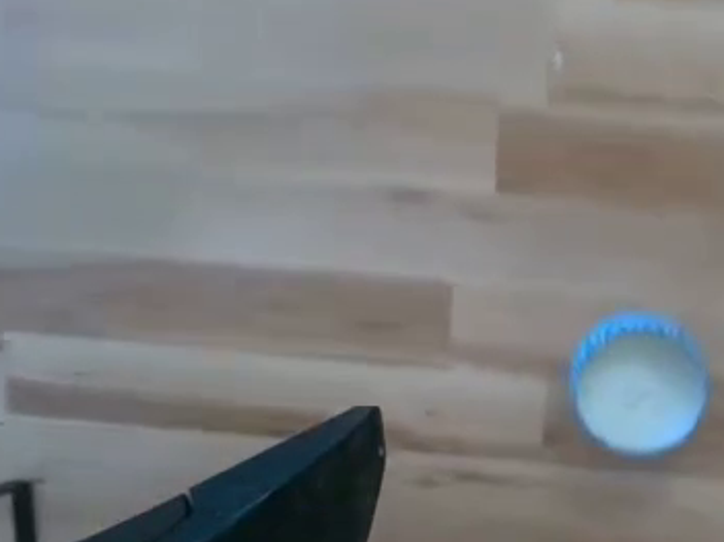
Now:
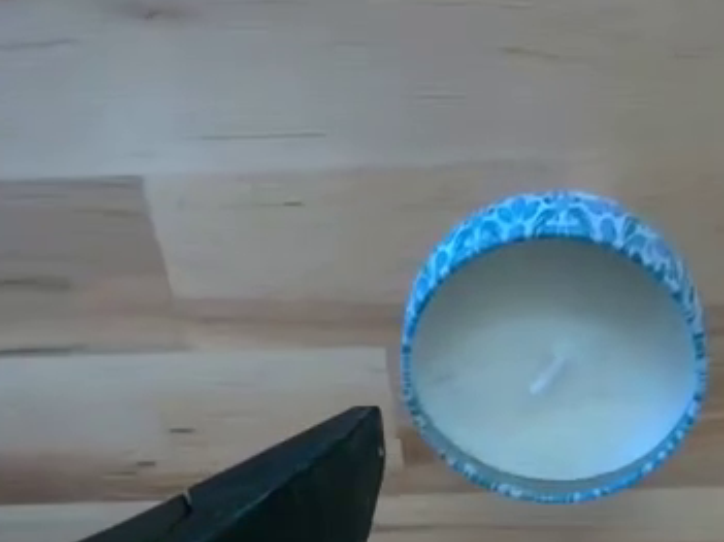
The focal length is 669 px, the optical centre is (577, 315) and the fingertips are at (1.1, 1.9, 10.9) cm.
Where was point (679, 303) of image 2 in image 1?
[699, 371]
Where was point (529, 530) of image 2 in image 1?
[600, 493]
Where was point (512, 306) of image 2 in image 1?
[626, 360]
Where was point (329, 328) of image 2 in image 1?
[523, 366]
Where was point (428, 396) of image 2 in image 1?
[581, 397]
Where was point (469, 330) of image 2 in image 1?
[605, 369]
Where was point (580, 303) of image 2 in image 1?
[655, 364]
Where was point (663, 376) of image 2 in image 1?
[686, 402]
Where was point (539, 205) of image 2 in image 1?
[642, 317]
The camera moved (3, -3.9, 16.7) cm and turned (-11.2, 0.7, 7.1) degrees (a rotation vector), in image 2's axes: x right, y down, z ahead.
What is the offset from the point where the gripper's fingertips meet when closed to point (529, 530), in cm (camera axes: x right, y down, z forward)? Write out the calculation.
Same point in image 1: (600, 493)
Lens distortion: small
Without the rotation = (600, 493) rotated by (11.2, -0.7, -7.1) degrees = (604, 355)
Shift in y = 355 - 530 = -175 px
Pixels from centre = 355 - 315 = 40 px
Depth = (focal length · move down - pixels from centre · move ahead) / shift = (669 · (-3.9) - 40 · 16.7) / (-175) = (-2609.1 - 668) / (-175) = -3277.1 / (-175) = 18.7 cm
Right of the camera = (x - centre x) · depth / focal length = (529 - 577) · 18.7 / 669 = -1.3 cm
Down from the camera = (y - centre y) · depth / focal length = (530 - 315) · 18.7 / 669 = 6.0 cm
From the fingertips = (right, down, depth) - fingertips = (-1.3, 6.0, 18.7) - (1.1, 1.9, 10.9) = (-2.4, 4.1, 7.8) cm
Would the fingertips close on that exact spot? no
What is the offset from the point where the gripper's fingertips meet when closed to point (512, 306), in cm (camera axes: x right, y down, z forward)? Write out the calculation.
Same point in image 1: (626, 360)
Lens distortion: small
Without the rotation = (626, 360) rotated by (11.2, -0.7, -7.1) degrees = (615, 223)
Shift in x = 615 - 512 = 103 px
Pixels from centre = 615 - 577 = 38 px
Depth = (focal length · move right - pixels from centre · move ahead) / shift = (669 · 3 - 38 · 16.7) / 103 = (2007 - 634.6) / 103 = 1372.4 / 103 = 13.3 cm
Right of the camera = (x - centre x) · depth / focal length = (512 - 577) · 13.3 / 669 = -1.3 cm
Down from the camera = (y - centre y) · depth / focal length = (306 - 315) · 13.3 / 669 = -0.2 cm
From the fingertips = (right, down, depth) - fingertips = (-1.3, -0.2, 13.3) - (1.1, 1.9, 10.9) = (-2.4, -2.1, 2.4) cm
Would the fingertips close on that exact spot? no
